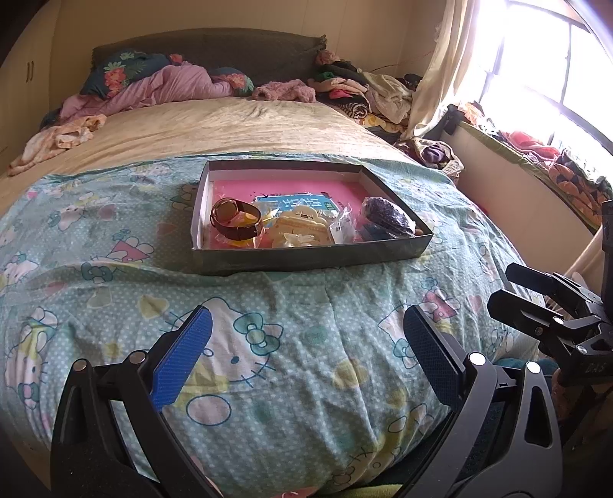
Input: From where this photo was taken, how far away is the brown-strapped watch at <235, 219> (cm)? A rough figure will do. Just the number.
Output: 29
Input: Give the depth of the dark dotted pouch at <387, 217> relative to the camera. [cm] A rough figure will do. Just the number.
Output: 28
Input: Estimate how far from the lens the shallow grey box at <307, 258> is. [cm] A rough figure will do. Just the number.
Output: 24
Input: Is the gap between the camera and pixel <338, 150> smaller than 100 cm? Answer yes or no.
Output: Yes
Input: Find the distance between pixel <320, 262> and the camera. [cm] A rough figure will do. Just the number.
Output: 25
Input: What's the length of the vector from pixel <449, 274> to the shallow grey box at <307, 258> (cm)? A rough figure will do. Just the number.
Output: 21
